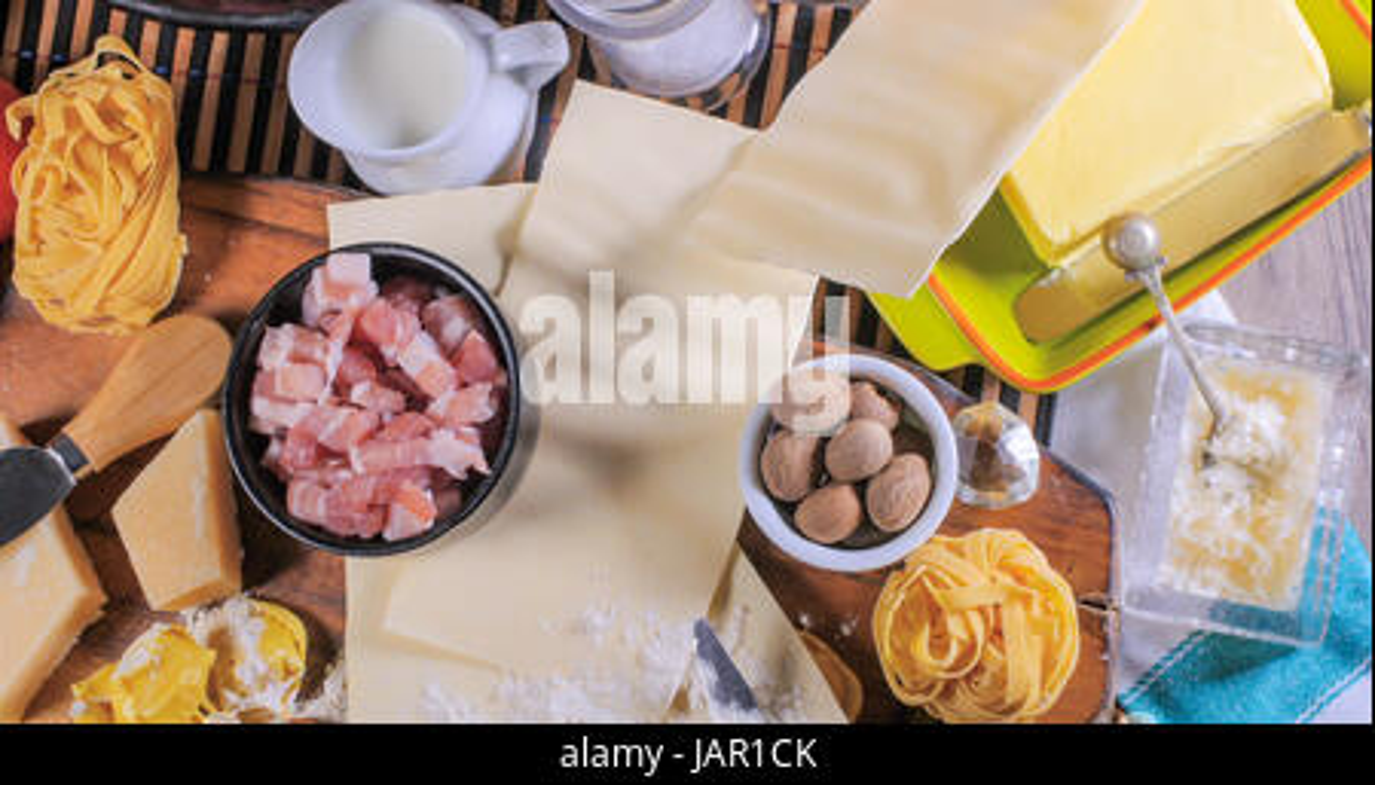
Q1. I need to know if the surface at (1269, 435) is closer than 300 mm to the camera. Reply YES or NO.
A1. NO

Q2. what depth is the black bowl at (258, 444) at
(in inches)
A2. 22.4 in

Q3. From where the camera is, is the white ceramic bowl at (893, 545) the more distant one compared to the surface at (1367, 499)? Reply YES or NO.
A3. NO

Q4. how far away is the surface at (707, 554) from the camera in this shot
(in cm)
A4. 58.7 cm

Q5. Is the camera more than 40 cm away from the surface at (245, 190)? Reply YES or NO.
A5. YES

